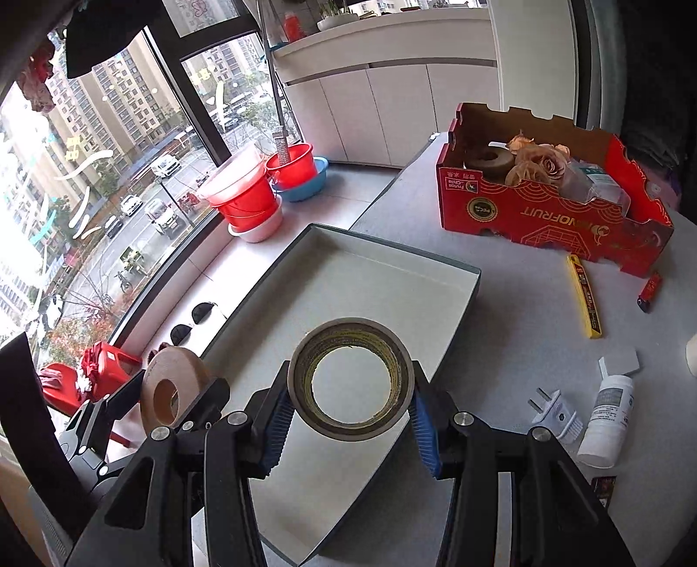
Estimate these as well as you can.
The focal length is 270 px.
Of pixel 394,226 and pixel 379,495, nearest the camera position is pixel 379,495.
From the lens, pixel 473,319 is about 23.1 cm away.
Straight-line distance, pixel 394,226 to pixel 379,495: 29.2 cm.
Looking at pixel 382,206 and pixel 499,356, what sits nearer the lens is pixel 499,356.
The direct distance between pixel 473,319 and pixel 573,372 works out to 11.3 cm.
Pixel 154,381 is at a depth of 15.4 cm.
From the viewpoint of this photo, pixel 573,372 is 17.0 cm away.
